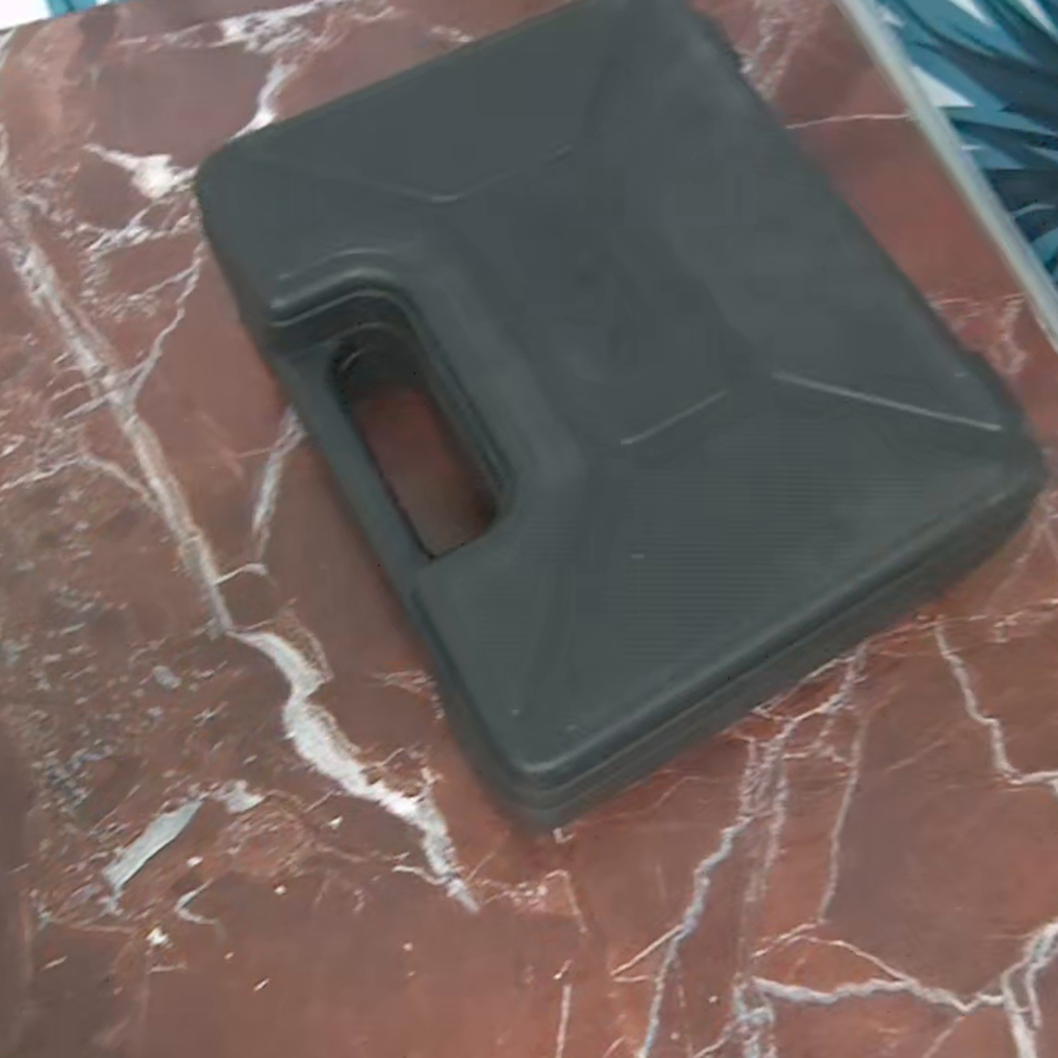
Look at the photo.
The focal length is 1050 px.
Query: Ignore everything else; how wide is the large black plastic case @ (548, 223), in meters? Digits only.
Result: 0.183
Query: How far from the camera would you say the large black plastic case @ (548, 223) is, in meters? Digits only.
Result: 0.335
